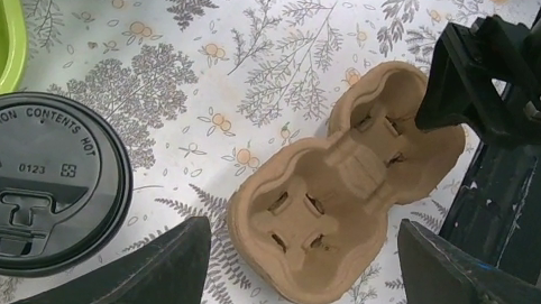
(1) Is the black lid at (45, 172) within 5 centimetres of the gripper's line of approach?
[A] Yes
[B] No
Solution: [B]
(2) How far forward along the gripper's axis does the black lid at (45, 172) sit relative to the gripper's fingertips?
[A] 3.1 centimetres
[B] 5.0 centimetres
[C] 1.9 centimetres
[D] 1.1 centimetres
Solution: [B]
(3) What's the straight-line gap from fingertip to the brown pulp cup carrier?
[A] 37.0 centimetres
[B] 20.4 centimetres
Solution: [B]
